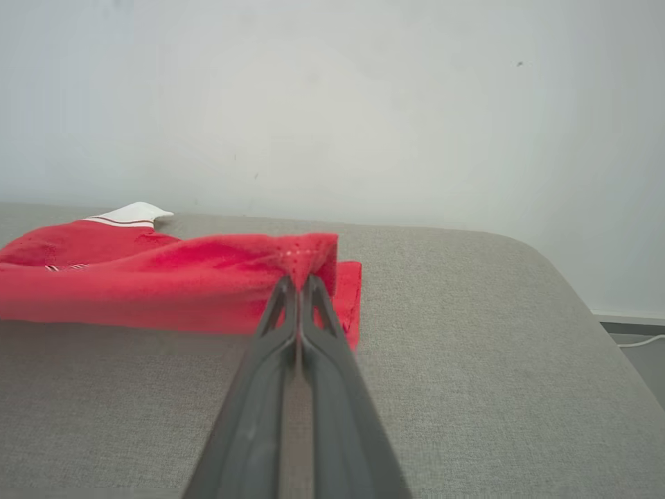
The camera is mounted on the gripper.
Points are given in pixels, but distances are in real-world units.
Operator: distance from the point at (444, 178) to the point at (39, 163)?
Robot: roughly 70.5 cm
Operator: distance from the point at (630, 314) to the point at (501, 345)?
Robot: roughly 68.8 cm
Operator: distance from the point at (595, 326) to the point at (12, 222)?
Robot: roughly 70.4 cm
Operator: Which one is farther, camera-wise: the point at (384, 257) or the point at (39, 163)?
Robot: the point at (39, 163)
Operator: So how far away from us is the point at (630, 314) in this picture?
Robot: roughly 78.6 cm
